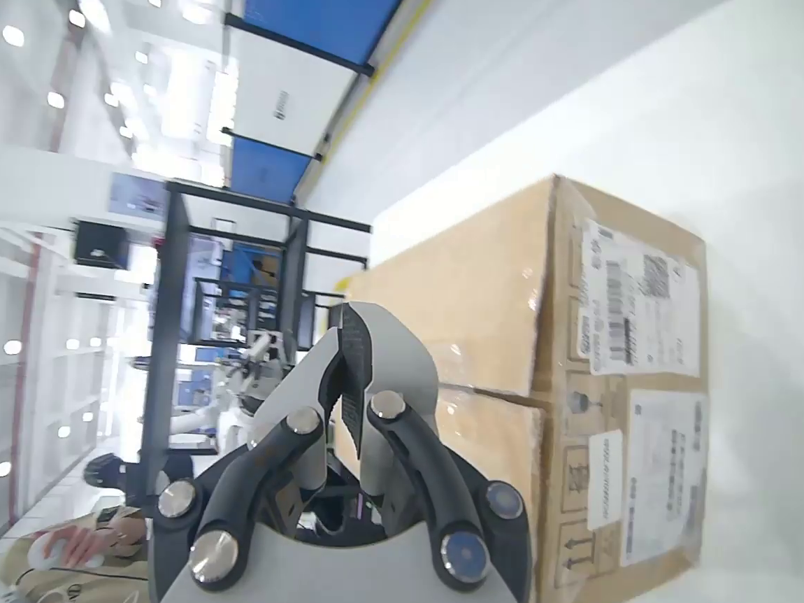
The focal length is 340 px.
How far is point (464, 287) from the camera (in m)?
0.23
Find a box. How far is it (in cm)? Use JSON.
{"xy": [559, 311], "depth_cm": 17.2}
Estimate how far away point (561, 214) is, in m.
0.18
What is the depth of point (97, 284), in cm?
451.4
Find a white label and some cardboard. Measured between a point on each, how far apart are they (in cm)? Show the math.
White label: at (668, 424), depth ≈ 20.6 cm
Cardboard: at (488, 294), depth ≈ 20.7 cm
Offset in the image plane ≈ 14.4 cm
Depth offset = 20.7 - 20.6 = 0.1 cm
Distance = √(offset in the image plane² + depth offset²) = √(14.4² + 0.1²) = 14.4 cm
